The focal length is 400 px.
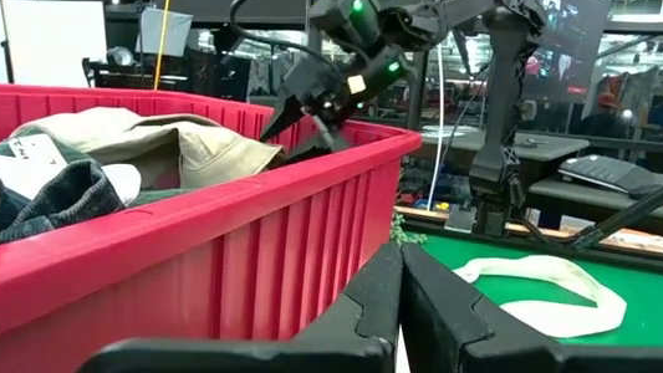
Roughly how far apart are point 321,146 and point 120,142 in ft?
0.709

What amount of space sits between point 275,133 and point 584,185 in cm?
88.3

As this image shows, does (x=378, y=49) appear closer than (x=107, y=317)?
No

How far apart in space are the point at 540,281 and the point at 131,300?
0.594 m

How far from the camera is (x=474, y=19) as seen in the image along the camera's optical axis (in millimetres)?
668

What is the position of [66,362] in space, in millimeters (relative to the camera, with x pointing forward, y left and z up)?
(132, 85, -57)

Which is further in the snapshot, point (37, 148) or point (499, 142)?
point (499, 142)

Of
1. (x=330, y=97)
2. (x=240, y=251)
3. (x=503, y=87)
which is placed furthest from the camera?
(x=503, y=87)

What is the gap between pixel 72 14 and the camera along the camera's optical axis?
3446 millimetres

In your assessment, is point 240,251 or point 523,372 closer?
point 523,372

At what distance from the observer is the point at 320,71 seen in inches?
18.51

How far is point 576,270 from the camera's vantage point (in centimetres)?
59.2

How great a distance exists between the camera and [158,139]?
16.69 inches

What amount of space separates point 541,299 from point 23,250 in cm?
58.3

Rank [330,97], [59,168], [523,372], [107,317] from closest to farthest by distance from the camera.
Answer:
1. [523,372]
2. [107,317]
3. [59,168]
4. [330,97]

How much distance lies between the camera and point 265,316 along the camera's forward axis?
249 millimetres

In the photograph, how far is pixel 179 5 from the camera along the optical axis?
11.932 ft

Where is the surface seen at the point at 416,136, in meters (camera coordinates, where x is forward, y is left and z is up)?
(0.468, -0.100, 0.059)

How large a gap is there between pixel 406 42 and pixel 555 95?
3.474ft

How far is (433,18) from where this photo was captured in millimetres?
515

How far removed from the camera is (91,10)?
340.1 cm

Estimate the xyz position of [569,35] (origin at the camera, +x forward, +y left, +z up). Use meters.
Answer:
(1.256, -0.767, 0.488)

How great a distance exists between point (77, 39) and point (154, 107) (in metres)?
3.536
